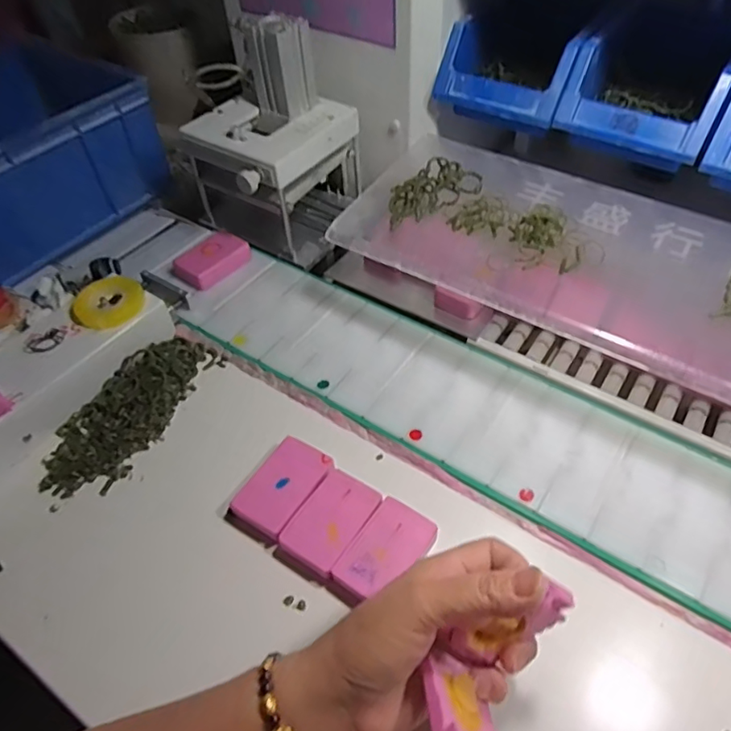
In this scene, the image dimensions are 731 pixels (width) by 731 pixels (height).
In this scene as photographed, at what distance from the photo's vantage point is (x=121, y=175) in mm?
643

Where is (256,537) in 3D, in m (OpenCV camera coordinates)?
(-0.078, 0.125, 0.399)

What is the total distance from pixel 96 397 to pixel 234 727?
1.034ft

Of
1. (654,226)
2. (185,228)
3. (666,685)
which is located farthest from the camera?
(185,228)

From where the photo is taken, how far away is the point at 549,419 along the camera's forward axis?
1.444 feet

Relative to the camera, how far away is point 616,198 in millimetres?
468

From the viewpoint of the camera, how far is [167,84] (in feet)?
2.585

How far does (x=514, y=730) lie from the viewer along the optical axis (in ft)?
1.007

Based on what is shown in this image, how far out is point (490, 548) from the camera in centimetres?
30.9

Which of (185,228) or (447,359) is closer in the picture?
(447,359)

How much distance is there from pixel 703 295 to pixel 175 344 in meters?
0.440

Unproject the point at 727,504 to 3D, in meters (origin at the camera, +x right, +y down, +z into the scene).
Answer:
(0.262, 0.101, 0.384)

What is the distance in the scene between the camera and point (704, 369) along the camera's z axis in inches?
13.92

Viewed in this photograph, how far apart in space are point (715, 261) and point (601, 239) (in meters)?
0.084

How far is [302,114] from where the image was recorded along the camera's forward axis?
570 millimetres

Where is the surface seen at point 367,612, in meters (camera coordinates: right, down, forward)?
(0.001, 0.118, 0.260)

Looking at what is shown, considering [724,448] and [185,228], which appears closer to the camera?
[724,448]

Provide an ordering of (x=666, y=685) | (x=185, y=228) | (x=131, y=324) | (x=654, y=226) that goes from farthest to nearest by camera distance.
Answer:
(x=185, y=228)
(x=131, y=324)
(x=654, y=226)
(x=666, y=685)

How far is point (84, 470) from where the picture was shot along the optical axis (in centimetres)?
43.8

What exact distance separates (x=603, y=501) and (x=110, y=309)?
1.433 ft

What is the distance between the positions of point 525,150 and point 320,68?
0.296m

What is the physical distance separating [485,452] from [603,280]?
0.157 meters
